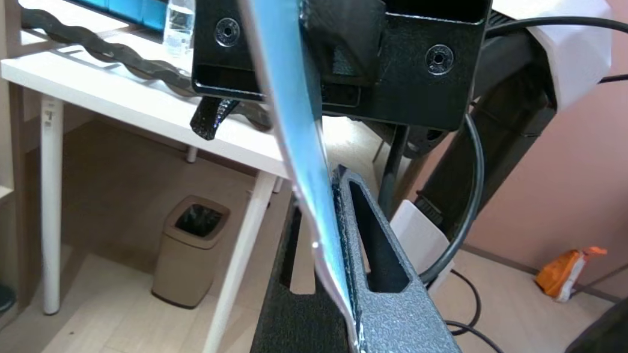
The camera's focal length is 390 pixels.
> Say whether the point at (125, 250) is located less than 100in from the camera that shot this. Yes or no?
Yes.
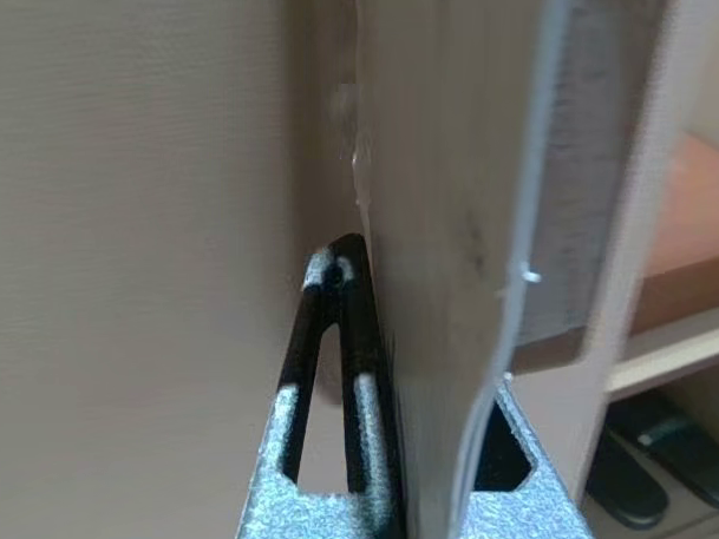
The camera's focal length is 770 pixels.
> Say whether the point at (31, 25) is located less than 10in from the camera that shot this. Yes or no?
Yes.
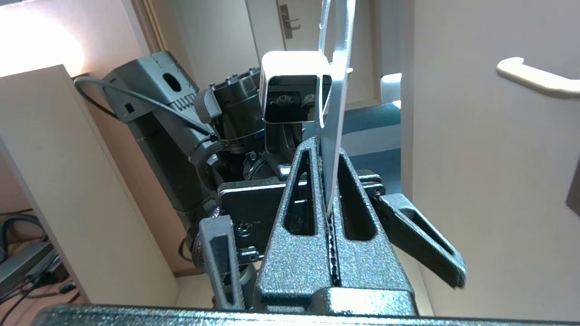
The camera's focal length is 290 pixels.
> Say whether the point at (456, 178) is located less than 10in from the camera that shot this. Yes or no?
No.
